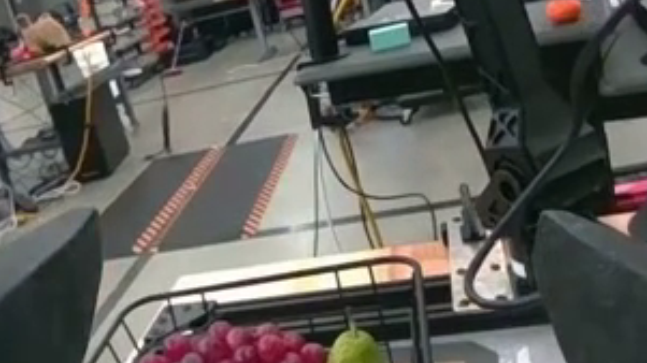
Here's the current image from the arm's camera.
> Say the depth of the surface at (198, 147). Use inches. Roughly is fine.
165
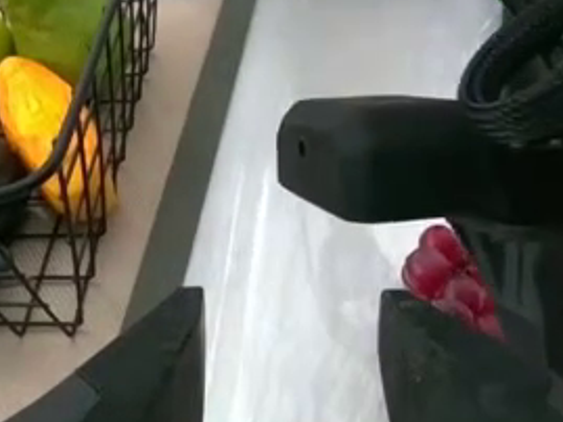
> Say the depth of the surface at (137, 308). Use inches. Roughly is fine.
13
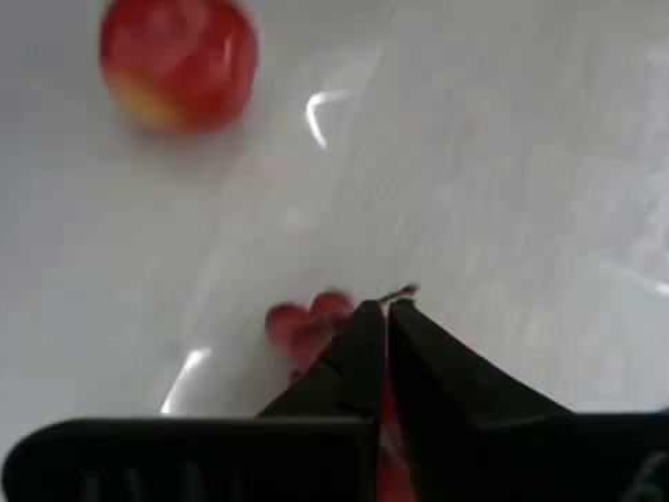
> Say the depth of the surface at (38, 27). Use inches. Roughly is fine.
8
